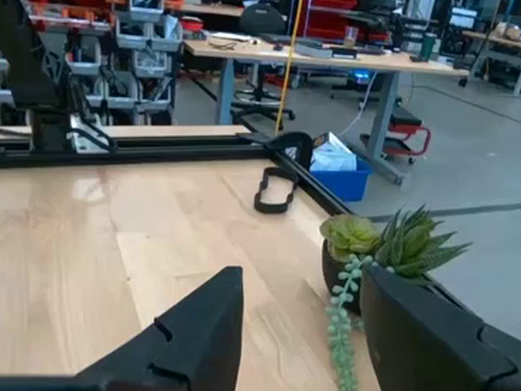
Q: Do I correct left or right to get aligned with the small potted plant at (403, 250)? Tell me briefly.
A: Right!
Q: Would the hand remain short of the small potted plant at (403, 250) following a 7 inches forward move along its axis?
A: Yes
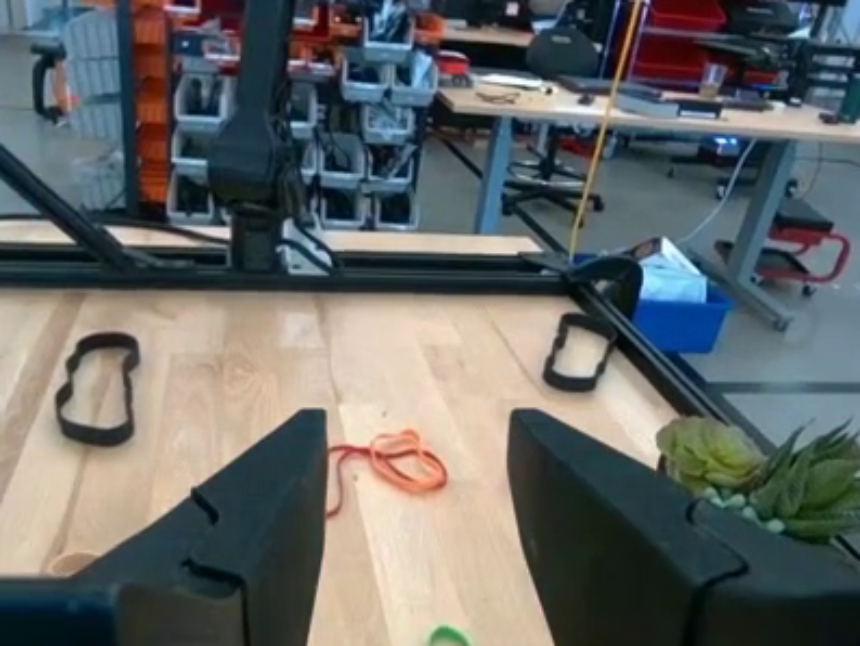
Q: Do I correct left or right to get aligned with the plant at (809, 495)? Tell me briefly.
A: Right!
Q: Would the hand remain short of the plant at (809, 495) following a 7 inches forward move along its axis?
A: Yes
